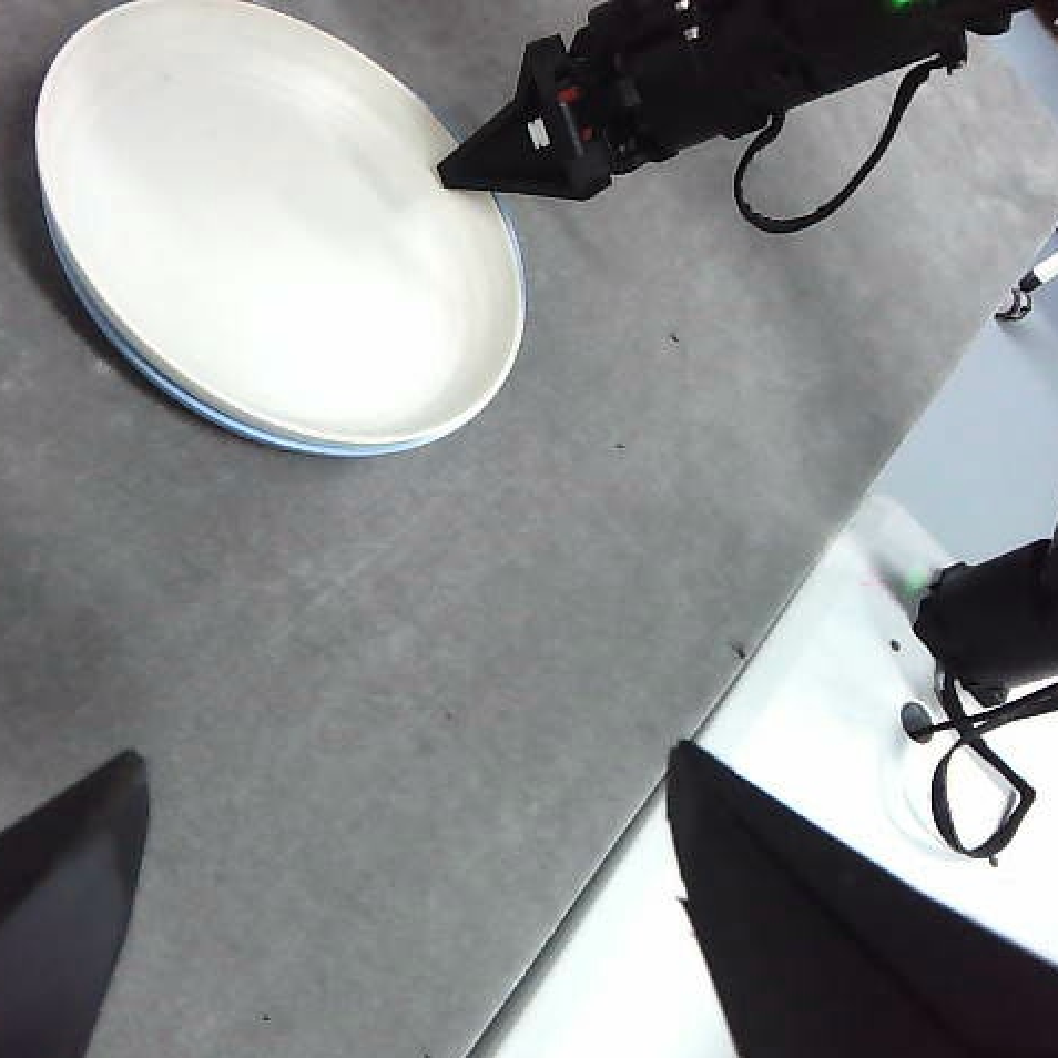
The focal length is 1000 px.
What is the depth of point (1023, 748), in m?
0.516
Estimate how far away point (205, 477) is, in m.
0.370
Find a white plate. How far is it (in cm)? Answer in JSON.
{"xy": [253, 216], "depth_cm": 41.9}
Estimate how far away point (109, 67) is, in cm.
39.1
